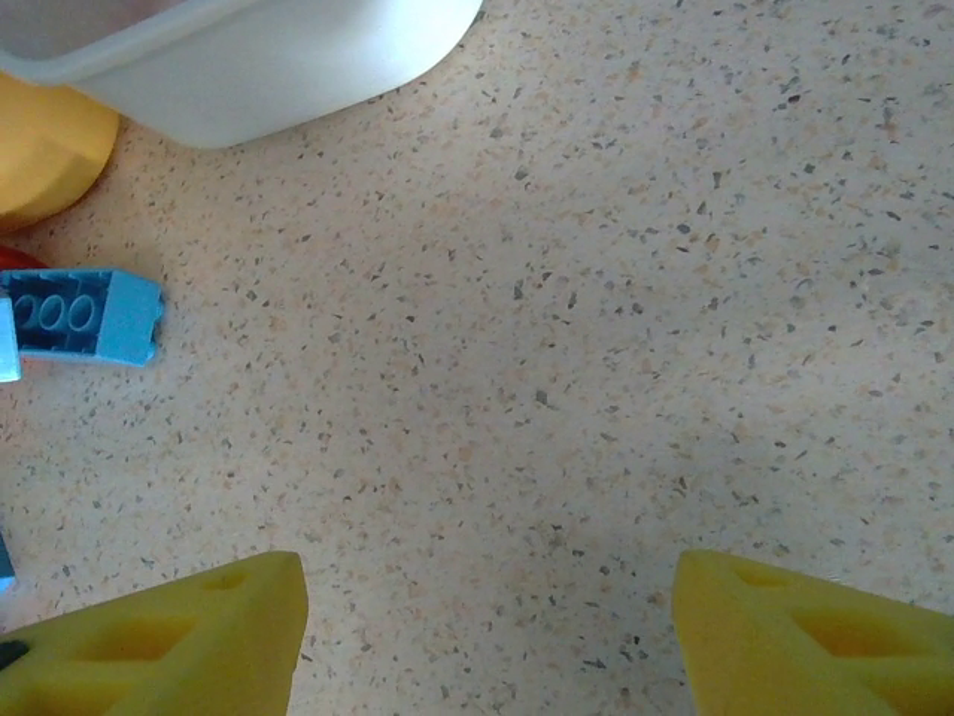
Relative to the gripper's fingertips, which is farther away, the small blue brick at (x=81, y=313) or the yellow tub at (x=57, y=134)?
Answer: yellow tub
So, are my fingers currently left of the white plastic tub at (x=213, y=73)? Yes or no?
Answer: no
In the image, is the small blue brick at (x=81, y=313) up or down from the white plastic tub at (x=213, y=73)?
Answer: down
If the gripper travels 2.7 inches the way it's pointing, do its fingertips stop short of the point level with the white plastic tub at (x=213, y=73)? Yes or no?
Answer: yes
